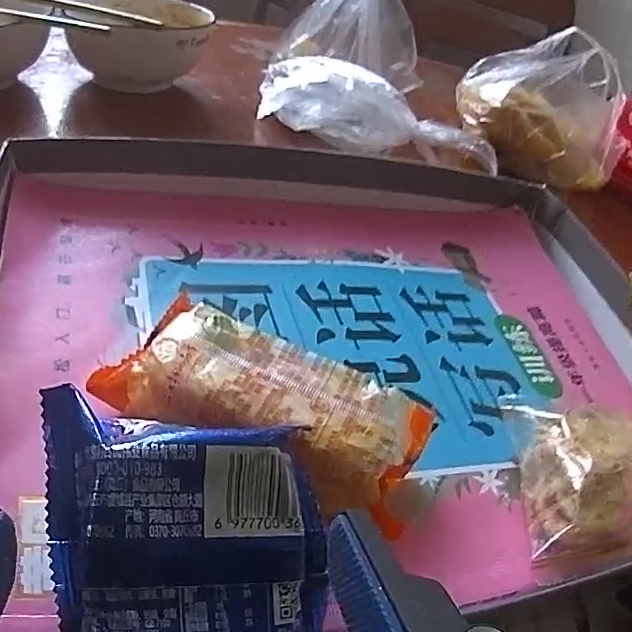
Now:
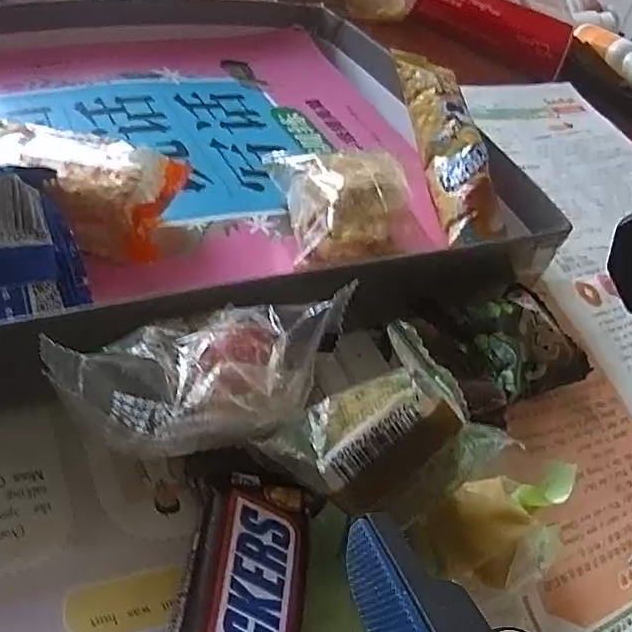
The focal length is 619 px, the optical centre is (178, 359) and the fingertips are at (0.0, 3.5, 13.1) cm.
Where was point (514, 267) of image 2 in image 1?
out of view
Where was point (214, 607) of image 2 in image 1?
out of view
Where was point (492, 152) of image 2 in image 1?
out of view
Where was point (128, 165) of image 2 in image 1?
[380, 420]
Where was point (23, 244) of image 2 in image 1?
[274, 534]
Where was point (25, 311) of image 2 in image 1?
[266, 615]
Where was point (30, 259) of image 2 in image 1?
[280, 554]
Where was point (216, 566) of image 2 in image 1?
out of view
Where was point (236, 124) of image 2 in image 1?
[463, 337]
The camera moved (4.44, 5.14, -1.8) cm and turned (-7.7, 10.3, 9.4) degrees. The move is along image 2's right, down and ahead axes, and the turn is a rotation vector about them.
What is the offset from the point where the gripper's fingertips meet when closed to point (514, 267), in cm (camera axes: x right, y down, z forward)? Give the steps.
Match in image 1: out of view, so can't triangulate
Depth ≈ 22.3 cm
Right of the camera ≈ 13.7 cm
Down from the camera ≈ -3.7 cm
From the fingertips = (right, down, depth) - fingertips = (13.7, -3.7, 22.3) - (0.0, 3.5, 13.1) = (13.7, -7.2, 9.2) cm
Between the fingers? no
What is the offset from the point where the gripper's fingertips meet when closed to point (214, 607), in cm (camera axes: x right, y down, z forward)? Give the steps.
Match in image 1: out of view, so can't triangulate
Depth ≈ 13.3 cm
Right of the camera ≈ 0.8 cm
Down from the camera ≈ 5.7 cm
From the fingertips = (right, down, depth) - fingertips = (0.8, 5.7, 13.3) - (0.0, 3.5, 13.1) = (0.8, 2.2, 0.2) cm
Between the fingers? no
